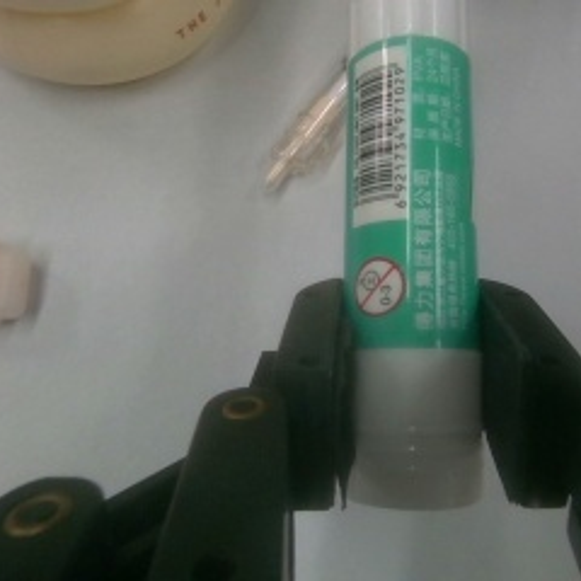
Prompt: Is the green label at pixel x=410, y=274 more than 0.78 centimetres wide, edge to edge?
Options: No | Yes
Response: Yes

Prompt: What is the real-world size of the green label at pixel x=410, y=274 at its longest?
Options: 9.9 centimetres | 2.3 centimetres | 4.7 centimetres
Response: 4.7 centimetres

Prompt: Compute the depth of the green label at pixel x=410, y=274 in camera coordinates.
Options: 15.2 centimetres | 3.8 centimetres | 7.6 centimetres | 30.6 centimetres
Response: 7.6 centimetres

